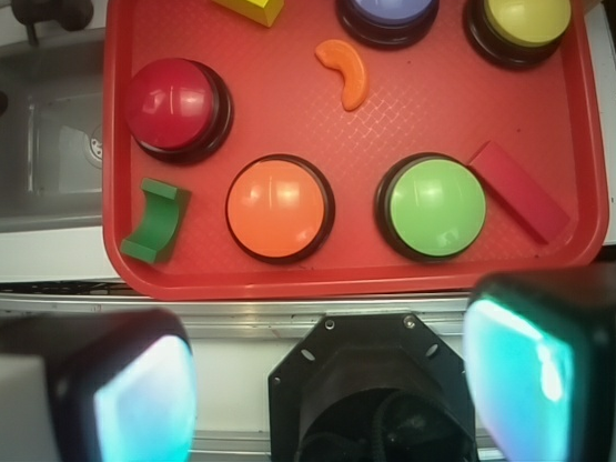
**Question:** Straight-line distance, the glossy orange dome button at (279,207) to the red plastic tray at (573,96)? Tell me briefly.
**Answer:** Close to 26.7 cm.

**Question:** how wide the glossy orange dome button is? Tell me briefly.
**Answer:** Roughly 8.0 cm.

